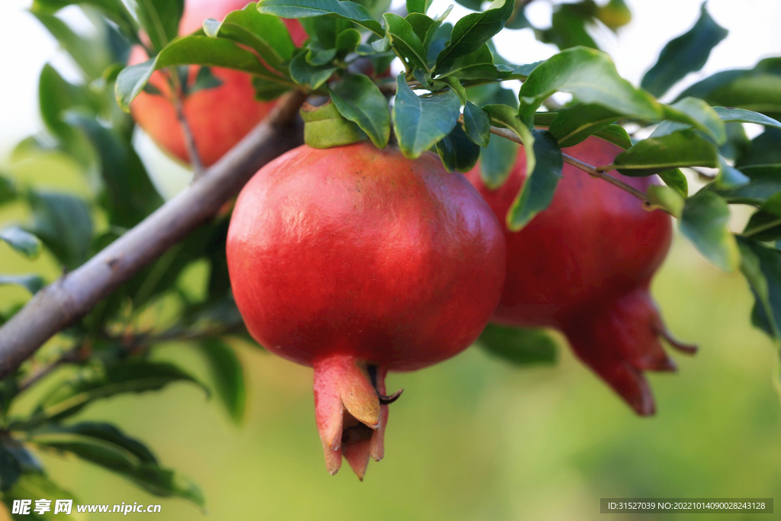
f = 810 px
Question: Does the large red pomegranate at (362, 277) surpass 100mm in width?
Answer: no

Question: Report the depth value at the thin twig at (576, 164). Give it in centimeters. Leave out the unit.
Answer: 22.9

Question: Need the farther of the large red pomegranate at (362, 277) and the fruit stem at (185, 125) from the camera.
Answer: fruit stem

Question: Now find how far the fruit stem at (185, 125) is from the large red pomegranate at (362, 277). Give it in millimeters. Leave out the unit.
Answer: 122

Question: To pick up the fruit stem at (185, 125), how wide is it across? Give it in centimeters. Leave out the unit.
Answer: 0.3

